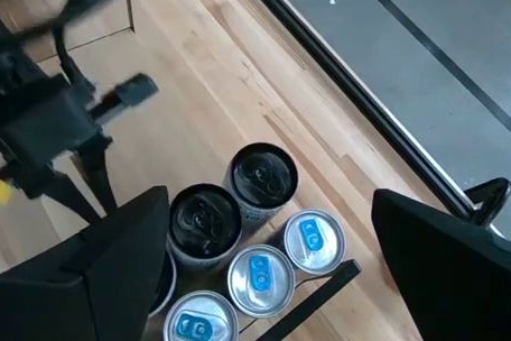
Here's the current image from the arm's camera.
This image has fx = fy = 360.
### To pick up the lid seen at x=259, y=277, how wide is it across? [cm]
around 5.0 cm

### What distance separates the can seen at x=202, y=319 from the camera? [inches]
around 10.0 in

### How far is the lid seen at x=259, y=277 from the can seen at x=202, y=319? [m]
around 0.050 m

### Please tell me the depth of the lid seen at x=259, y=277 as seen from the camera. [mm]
around 270 mm

